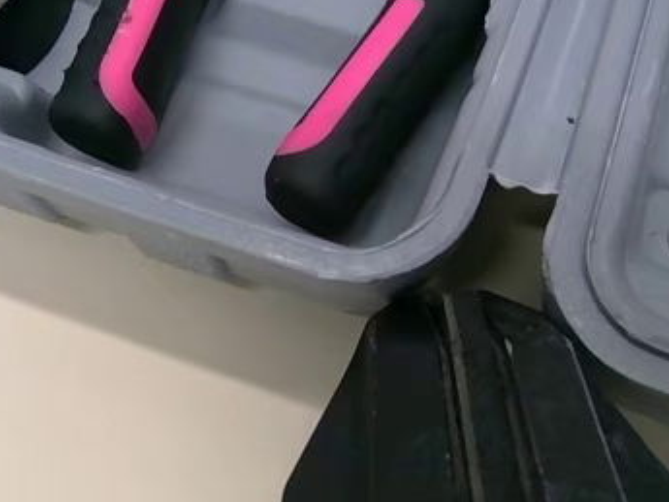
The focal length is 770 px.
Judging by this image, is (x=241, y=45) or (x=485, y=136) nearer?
(x=485, y=136)

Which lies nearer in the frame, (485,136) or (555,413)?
(555,413)

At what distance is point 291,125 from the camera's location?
0.107 m

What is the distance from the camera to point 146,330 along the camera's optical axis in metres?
0.107

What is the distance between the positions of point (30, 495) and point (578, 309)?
0.074 meters

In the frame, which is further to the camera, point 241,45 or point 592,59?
point 241,45

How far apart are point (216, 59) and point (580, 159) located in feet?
0.186

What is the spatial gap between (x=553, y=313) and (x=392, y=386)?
0.067 ft

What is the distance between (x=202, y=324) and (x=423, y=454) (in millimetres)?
52

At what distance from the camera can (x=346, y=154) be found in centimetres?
9.0

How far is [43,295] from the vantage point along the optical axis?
0.110 metres

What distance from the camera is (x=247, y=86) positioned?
0.110 metres

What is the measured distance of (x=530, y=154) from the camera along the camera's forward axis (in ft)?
0.275

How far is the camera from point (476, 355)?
0.227 ft

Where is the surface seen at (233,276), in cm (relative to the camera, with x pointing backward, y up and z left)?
(-9.4, -0.3, 1.2)

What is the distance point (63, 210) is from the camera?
98 mm

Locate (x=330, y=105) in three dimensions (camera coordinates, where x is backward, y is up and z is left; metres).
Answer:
(-0.093, 0.018, 0.000)

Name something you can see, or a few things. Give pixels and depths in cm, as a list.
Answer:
- hinge (543, 125): 8.5 cm
